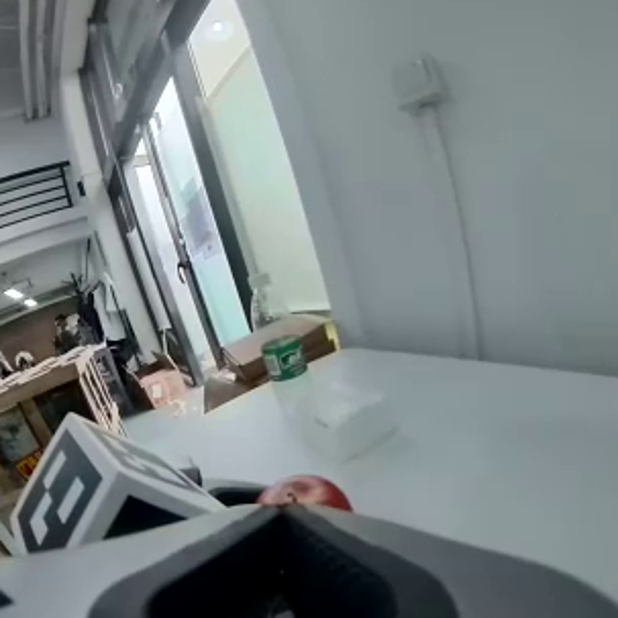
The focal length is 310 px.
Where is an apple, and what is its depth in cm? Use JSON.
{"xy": [306, 494], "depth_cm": 20.6}
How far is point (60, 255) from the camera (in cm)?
413.1
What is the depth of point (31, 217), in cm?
343.1
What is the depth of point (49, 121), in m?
3.353
